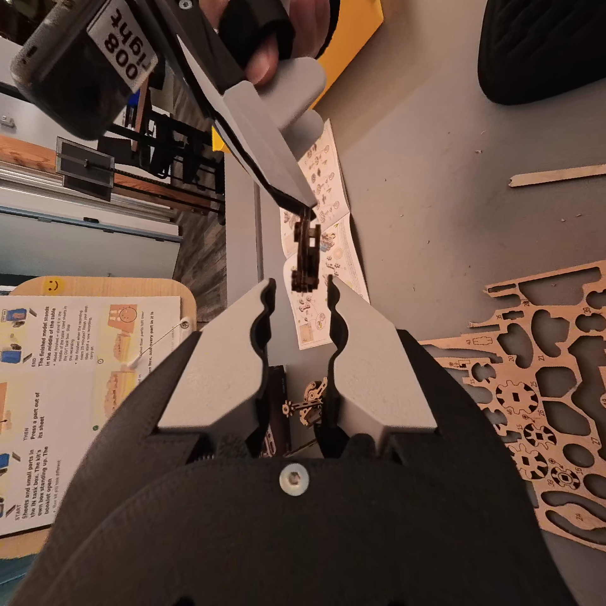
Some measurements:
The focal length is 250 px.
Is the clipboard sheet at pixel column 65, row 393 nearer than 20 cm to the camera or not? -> no
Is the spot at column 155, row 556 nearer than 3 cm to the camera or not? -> no
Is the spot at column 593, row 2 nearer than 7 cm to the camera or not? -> no
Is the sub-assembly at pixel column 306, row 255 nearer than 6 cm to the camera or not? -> no
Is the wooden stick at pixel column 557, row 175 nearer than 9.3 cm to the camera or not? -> no
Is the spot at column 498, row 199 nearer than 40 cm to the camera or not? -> yes
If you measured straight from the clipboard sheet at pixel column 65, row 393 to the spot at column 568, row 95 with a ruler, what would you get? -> about 57.5 cm
